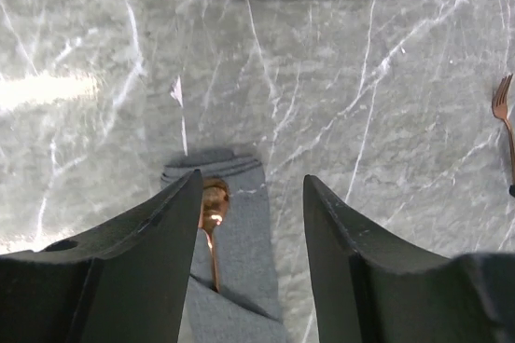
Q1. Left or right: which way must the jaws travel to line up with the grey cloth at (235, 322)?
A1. Left.

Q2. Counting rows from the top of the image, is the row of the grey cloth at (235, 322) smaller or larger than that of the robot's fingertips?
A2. Larger.

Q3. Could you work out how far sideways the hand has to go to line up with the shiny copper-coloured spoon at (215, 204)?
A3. 40 millimeters left.

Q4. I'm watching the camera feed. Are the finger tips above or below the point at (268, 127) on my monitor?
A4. Below.

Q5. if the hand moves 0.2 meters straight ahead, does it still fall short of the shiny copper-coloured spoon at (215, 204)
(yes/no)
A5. No.

